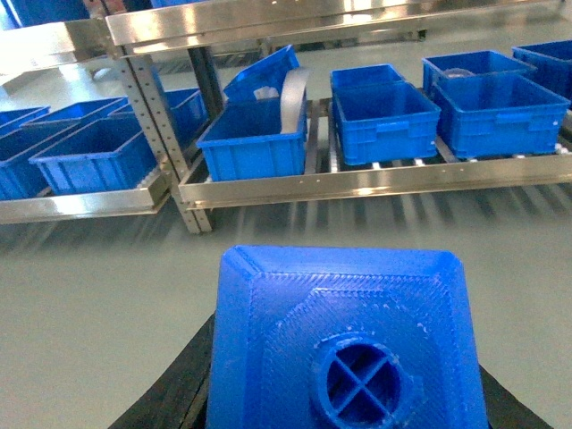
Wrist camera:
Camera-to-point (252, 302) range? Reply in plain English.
0.064 metres from the camera.
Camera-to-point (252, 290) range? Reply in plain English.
0.065 metres from the camera.
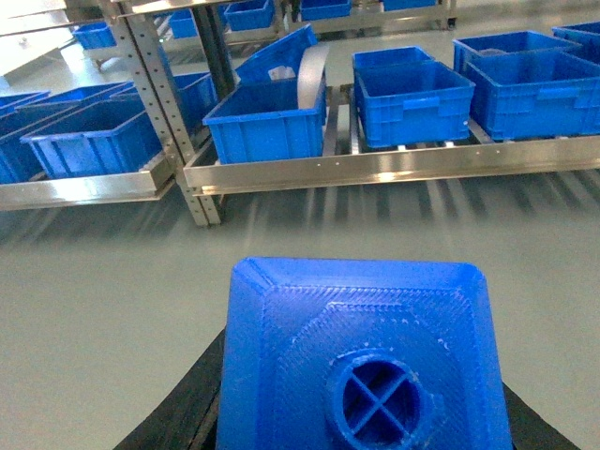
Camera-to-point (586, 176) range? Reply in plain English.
1.485 metres from the camera.
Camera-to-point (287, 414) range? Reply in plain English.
0.062 metres from the camera.
